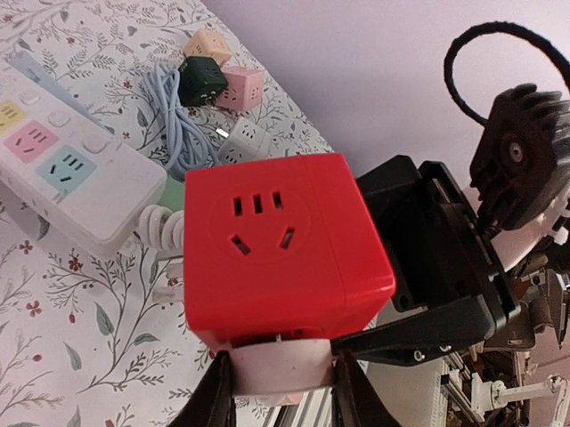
Of right or left, which half of the picture lacks the white power strip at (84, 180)?
Answer: Right
After a quarter turn clockwise, is the white power strip below or above the white plug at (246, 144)?
Answer: Above
Suppose someone insists the white plug is not farther from the camera than the white power strip. Are they right or wrong?
Answer: Wrong
Would a sideways shift to the camera's right take the gripper away from or toward the white plug?
Answer: Away from
